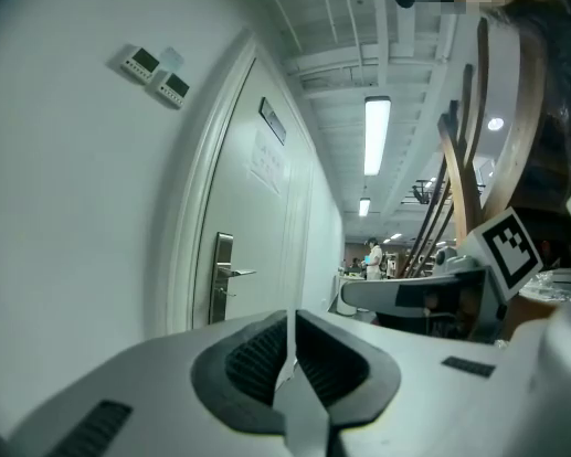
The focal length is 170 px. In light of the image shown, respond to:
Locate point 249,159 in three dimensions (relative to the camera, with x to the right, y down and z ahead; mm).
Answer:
(-150, -283, 649)

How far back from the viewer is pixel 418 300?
105 mm

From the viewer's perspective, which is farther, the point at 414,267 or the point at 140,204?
the point at 414,267

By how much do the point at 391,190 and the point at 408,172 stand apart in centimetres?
103.8

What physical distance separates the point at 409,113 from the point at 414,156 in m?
0.569

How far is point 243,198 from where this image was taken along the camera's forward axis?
0.635 metres

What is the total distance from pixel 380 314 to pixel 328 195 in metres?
2.265

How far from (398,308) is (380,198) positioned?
383.2cm

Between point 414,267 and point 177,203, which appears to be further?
point 414,267

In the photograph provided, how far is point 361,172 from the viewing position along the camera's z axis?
2.552 m

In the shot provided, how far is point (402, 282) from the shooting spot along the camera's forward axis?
116 mm

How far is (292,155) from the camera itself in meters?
1.044

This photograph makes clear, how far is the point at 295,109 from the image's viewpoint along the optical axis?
1.022 meters

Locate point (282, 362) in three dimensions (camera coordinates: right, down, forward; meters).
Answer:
(-0.003, 0.090, 0.093)

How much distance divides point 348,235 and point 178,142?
398.6cm

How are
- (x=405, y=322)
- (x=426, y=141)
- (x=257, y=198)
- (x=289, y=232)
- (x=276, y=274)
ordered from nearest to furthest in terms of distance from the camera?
(x=405, y=322), (x=257, y=198), (x=276, y=274), (x=289, y=232), (x=426, y=141)

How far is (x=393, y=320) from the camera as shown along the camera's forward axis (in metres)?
0.121

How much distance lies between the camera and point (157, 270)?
1.111ft

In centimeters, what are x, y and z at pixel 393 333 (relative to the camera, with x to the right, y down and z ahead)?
(5.4, 5.3, 6.6)

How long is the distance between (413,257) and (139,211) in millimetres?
2848

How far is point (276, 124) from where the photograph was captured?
825 millimetres

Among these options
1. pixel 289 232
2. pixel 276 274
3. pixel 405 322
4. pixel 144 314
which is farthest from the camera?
pixel 289 232

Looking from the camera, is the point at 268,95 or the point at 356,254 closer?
the point at 268,95
